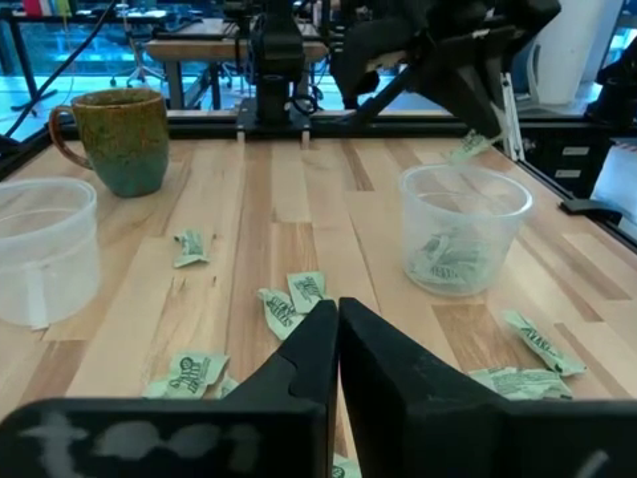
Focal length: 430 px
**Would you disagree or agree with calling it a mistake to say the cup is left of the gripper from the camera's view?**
disagree

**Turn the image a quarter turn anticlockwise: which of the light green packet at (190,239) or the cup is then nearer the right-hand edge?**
the light green packet

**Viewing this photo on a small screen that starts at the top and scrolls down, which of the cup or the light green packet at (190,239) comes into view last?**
the light green packet

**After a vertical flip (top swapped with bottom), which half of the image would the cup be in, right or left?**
left

